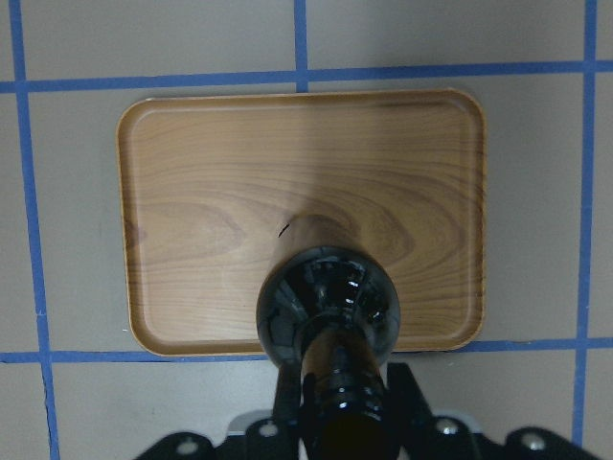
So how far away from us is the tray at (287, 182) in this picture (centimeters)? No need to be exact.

Its depth is about 38 cm.

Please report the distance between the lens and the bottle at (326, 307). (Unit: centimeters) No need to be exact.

About 20 cm.

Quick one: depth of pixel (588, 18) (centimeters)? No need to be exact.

Roughly 37 cm from the viewpoint.

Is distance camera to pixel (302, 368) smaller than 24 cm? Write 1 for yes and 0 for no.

1

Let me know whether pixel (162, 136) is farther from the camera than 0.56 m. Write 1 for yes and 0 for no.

0

